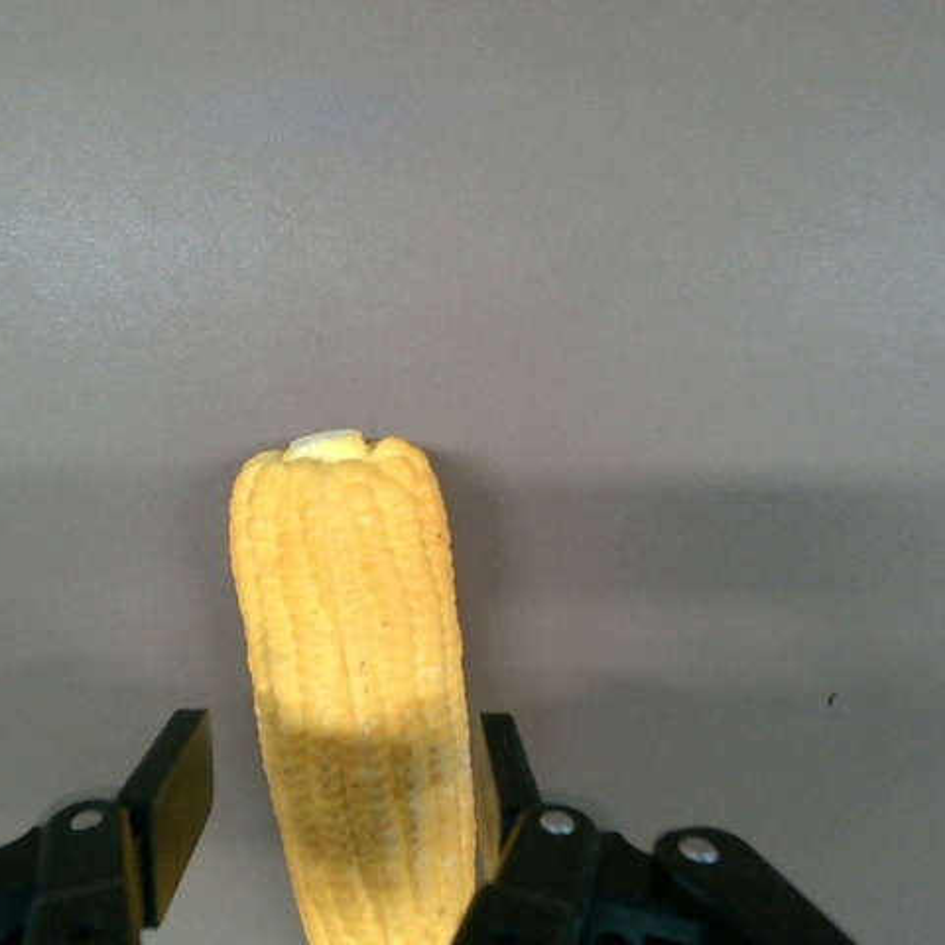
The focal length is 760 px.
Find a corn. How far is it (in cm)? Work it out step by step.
Location: (343, 571)
Endpoints: (255, 704), (464, 678)
Apparent size = √((464 - 255)² + (704 - 678)²) = 211 px
True size ≈ 4.8 cm
Distance from the camera = focal length × true size / apparent size = 760 × 4.8 / 211 = 17.3 cm
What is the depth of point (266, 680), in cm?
17.0
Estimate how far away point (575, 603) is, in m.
0.202
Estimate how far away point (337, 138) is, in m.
0.189
